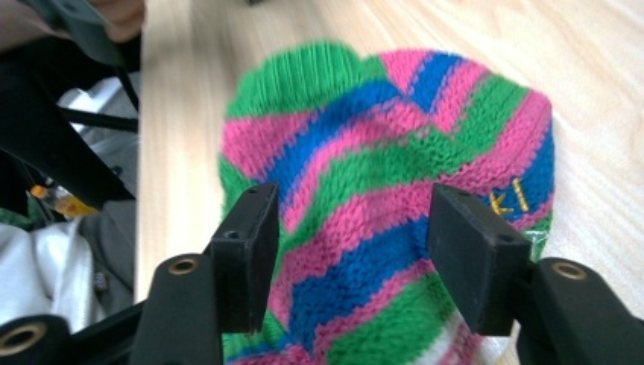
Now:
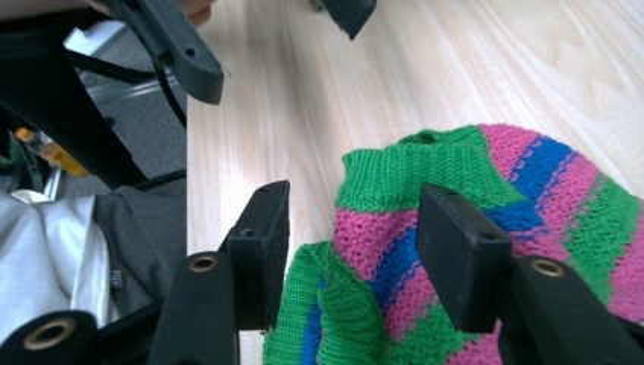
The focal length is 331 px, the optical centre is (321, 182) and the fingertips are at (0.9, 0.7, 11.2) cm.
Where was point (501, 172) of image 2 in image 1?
[400, 88]
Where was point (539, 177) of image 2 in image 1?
[432, 84]
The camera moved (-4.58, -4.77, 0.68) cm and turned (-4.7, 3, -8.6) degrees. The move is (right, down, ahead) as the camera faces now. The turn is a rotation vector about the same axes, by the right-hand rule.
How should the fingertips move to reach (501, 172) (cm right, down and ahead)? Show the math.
Match in image 1: (400, 88)
Lens distortion: small
Corrected for the turn = (400, 88) rotated by (4.7, -3, 8.6) degrees = (399, 71)
Disparity in x = 399 − 501 = -102 px
Pixels from centre = 399 − 321 = 78 px
Depth = (focal length × move right − pixels from centre × move ahead) / disparity = (331 × (-4.58) − 78 × 0.68) / (-102) = (-1515.98 − 53.04) / (-102) = -1569.02 / (-102) = 15.4 cm
Right of the camera = (x − centre x) × depth / focal length = (501 − 321) × 15.4 / 331 = 8.4 cm
Down from the camera = (y − centre y) × depth / focal length = (172 − 182) × 15.4 / 331 = -0.5 cm
Offset = (right, down, depth) − fingertips = (8.4, -0.5, 15.4) − (0.9, 0.7, 11.2) = (7.5, -1.2, 4.2) cm
Would the fingertips close on that exact spot? no
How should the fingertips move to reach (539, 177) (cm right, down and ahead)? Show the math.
Match in image 1: (432, 84)
Lens distortion: small
Corrected for the turn = (432, 84) rotated by (4.7, -3, 8.6) degrees = (431, 73)
Disparity in x = 431 − 539 = -108 px
Pixels from centre = 431 − 321 = 110 px
Depth = (focal length × move right − pixels from centre × move ahead) / disparity = (331 × (-4.58) − 110 × 0.68) / (-108) = (-1515.98 − 74.8) / (-108) = -1590.78 / (-108) = 14.7 cm
Right of the camera = (x − centre x) × depth / focal length = (539 − 321) × 14.7 / 331 = 9.7 cm
Down from the camera = (y − centre y) × depth / focal length = (177 − 182) × 14.7 / 331 = -0.2 cm
Offset = (right, down, depth) − fingertips = (9.7, -0.2, 14.7) − (0.9, 0.7, 11.2) = (8.8, -0.9, 3.5) cm
Would the fingertips close on that exact spot? no
